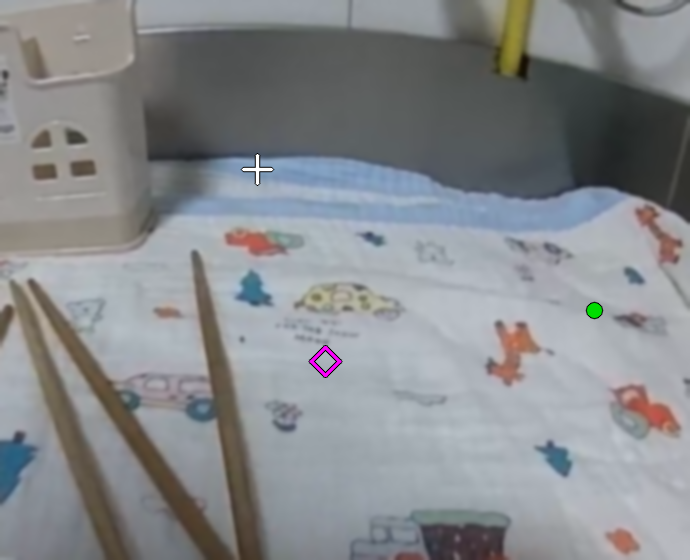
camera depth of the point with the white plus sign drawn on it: 42.8 centimetres.
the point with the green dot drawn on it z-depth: 32.6 centimetres.
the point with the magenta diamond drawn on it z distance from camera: 25.7 centimetres.
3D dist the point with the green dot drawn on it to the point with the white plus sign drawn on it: 24.8 centimetres.
